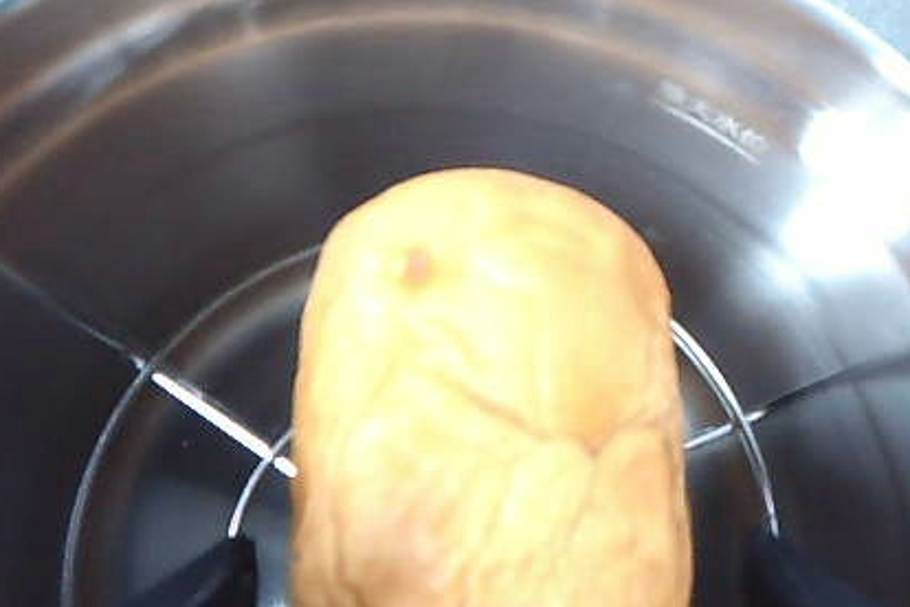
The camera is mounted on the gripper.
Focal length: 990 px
Query: is it lined up with the steel-lined steamer within 1.5 in or not
True or false?
Result: False
Query: My camera shows the orange-brown potato; should I move up or down in this frame to point straight at it?
Result: Up
